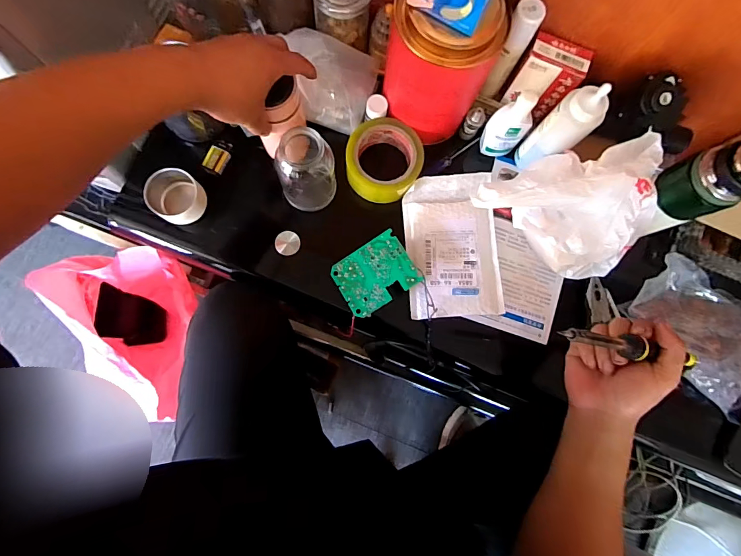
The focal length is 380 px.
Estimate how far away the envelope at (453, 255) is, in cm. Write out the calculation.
Opposite edges: (447, 175), (458, 317)
Real size: about 19.9 cm
Apparent size = sqrt((458 - 447)^2 + (317 - 175)^2) = 142 px
Distance = focal length * real size / apparent size = 380 * 19.9 / 142 = 53.3 cm
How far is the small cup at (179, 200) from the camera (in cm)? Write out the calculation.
Opposite edges: (142, 196), (207, 196)
Real size: about 8.8 cm
Apparent size = 207 - 142 = 65 px
Distance = focal length * real size / apparent size = 380 * 8.8 / 65 = 51.4 cm
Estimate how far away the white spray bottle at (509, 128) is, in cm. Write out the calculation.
Opposite edges: (536, 94), (483, 154)
Real size: about 10.9 cm
Apparent size = sqrt((536 - 483)^2 + (154 - 94)^2) = 80 px
Distance = focal length * real size / apparent size = 380 * 10.9 / 80 = 51.8 cm
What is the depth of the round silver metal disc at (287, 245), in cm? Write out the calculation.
Opposite edges: (274, 243), (300, 243)
Real size: about 3.9 cm
Apparent size = 300 - 274 = 26 px
Distance = focal length * real size / apparent size = 380 * 3.9 / 26 = 57.0 cm
